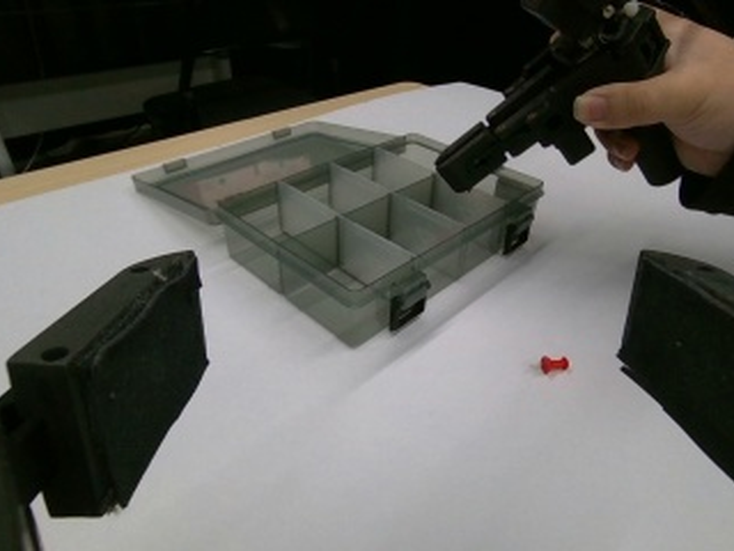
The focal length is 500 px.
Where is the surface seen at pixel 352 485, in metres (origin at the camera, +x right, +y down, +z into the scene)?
(-0.006, 0.089, 0.210)

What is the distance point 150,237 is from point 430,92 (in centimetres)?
45.3

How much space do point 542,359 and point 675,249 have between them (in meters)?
0.190

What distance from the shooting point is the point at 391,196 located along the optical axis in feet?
1.110

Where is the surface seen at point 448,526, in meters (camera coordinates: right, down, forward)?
(0.032, 0.100, 0.196)

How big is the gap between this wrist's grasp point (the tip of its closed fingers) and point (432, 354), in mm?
165

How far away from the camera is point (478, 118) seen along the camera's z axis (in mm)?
602

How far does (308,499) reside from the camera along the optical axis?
20.4cm

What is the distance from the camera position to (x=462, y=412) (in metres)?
0.243

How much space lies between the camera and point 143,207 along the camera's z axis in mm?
395

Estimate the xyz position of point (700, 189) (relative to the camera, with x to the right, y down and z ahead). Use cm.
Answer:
(20.5, -5.3, 29.7)

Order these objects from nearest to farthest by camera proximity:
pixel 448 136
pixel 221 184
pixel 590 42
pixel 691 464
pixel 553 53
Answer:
pixel 691 464 < pixel 590 42 < pixel 553 53 < pixel 221 184 < pixel 448 136

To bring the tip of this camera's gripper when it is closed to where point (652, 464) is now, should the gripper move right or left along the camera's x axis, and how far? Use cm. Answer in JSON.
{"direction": "right", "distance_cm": 11.6}

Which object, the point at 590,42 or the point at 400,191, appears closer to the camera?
the point at 590,42

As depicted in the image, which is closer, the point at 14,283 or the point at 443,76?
the point at 14,283

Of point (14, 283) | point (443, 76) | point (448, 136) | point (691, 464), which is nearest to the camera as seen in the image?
point (691, 464)

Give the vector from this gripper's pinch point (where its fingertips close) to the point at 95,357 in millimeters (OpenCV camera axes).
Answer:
(-48, 3, -49)

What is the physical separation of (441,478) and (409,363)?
0.223 feet

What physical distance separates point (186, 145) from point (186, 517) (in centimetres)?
42.5

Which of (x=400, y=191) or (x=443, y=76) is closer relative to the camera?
(x=400, y=191)

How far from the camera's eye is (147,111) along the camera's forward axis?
121.4 cm

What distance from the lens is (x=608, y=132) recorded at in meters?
0.289

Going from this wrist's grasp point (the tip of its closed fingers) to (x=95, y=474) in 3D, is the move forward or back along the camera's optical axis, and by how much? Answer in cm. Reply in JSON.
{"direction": "back", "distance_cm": 4.7}

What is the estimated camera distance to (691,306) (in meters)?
0.084

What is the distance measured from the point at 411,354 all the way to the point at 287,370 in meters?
0.067

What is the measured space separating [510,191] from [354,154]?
123mm

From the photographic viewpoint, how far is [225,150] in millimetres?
463
